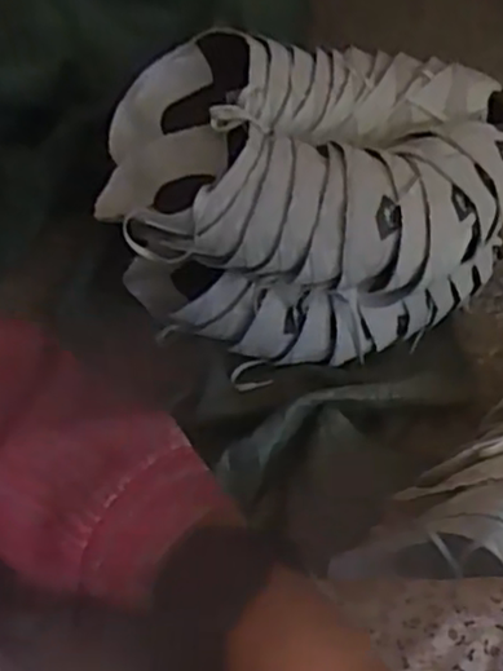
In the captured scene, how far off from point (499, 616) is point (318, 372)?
600 mm

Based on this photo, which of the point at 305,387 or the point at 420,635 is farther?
the point at 305,387

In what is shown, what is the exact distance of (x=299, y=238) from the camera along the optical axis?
86.5 cm

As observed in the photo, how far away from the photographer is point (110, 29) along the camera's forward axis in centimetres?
132.1

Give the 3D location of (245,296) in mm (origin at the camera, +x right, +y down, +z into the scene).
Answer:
(-4, -44, 968)

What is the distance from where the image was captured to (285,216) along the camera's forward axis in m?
0.864

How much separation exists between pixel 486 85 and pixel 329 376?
39.8 centimetres

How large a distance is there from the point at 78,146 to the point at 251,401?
50.5cm

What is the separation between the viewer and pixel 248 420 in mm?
923

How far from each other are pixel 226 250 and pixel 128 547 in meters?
0.595

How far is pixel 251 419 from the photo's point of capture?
0.923 metres

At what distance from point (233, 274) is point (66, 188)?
41.1 centimetres

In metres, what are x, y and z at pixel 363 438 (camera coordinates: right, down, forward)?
(0.130, 0.119, 0.935)

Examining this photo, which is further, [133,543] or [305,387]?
[305,387]

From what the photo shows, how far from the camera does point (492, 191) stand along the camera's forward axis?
0.889m

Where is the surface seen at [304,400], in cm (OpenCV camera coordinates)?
(6.1, 7.3, 92.1)

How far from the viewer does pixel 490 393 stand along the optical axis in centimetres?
97.0

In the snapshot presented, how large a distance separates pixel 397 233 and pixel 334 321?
0.469 ft

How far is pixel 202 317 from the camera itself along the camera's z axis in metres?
1.021

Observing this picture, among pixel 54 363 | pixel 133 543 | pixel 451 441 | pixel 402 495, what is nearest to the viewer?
pixel 133 543

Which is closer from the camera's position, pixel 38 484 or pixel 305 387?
pixel 38 484

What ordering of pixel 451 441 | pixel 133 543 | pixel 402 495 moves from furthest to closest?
1. pixel 451 441
2. pixel 402 495
3. pixel 133 543

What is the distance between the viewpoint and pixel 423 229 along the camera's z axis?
0.859m
